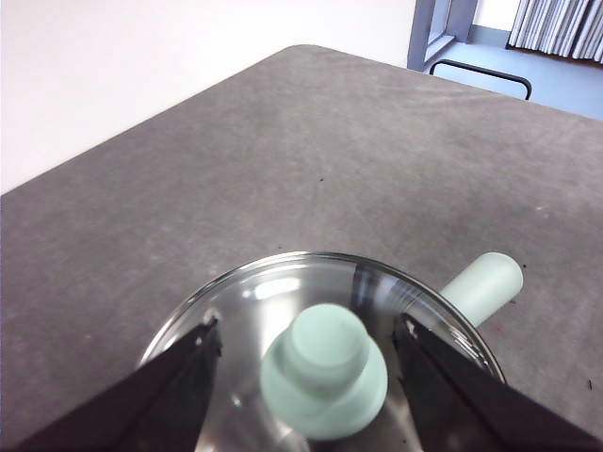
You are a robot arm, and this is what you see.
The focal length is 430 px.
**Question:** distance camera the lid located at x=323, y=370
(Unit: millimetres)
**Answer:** Its depth is about 148 mm.

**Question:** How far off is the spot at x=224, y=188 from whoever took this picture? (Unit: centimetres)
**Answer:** Close to 50.9 cm.

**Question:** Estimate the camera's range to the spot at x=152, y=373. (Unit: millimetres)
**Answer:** About 90 mm.

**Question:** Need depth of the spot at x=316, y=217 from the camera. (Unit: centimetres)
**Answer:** 47.6 cm.

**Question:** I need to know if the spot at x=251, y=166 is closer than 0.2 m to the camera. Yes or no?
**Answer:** no

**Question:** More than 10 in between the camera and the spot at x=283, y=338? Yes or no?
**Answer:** no

